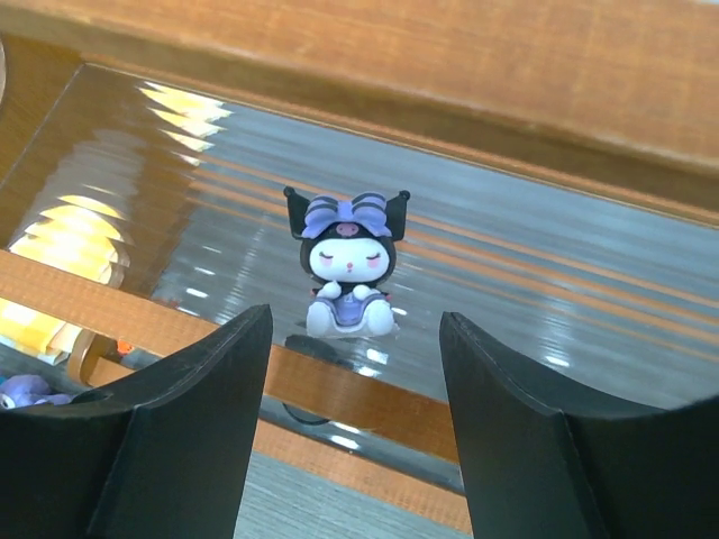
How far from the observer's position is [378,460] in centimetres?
28.5

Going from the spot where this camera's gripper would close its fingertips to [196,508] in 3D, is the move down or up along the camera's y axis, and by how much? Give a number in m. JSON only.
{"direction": "down", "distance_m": 0.029}

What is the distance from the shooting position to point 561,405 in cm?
7.1

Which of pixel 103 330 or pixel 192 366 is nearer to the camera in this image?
pixel 192 366

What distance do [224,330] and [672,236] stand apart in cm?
35.2

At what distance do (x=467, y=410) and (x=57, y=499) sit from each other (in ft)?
0.279

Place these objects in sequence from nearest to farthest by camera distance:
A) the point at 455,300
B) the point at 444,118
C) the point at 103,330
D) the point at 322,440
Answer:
the point at 444,118, the point at 103,330, the point at 322,440, the point at 455,300

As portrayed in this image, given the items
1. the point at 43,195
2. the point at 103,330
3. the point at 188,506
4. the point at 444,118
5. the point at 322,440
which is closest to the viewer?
the point at 444,118

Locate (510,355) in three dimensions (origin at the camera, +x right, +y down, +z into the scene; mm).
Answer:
(34, 20, 101)

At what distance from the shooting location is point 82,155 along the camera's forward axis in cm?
22.0

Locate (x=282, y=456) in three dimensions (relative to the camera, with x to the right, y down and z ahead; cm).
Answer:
(-5.1, 12.2, 28.6)

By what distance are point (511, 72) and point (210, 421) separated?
0.085 meters

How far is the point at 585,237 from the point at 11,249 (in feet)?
1.188

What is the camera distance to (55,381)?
1.092ft

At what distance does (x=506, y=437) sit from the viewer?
3.20 inches

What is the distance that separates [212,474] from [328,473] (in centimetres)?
20.5

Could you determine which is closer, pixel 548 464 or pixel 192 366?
pixel 548 464

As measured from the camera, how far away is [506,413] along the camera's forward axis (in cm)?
8.1

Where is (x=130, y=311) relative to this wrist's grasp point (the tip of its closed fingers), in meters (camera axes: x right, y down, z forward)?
(-0.093, 0.000, 0.032)

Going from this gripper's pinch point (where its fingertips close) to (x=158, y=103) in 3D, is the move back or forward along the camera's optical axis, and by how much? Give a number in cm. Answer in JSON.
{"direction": "forward", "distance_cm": 7.7}

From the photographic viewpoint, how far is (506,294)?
12.90 inches

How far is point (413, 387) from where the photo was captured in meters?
0.312

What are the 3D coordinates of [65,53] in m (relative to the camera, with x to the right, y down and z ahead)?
(-0.150, -0.109, 0.221)

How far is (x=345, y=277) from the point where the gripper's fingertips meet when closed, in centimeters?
1.9

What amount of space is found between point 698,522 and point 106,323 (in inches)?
7.70

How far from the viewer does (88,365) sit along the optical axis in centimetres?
30.2

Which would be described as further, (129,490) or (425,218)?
(425,218)
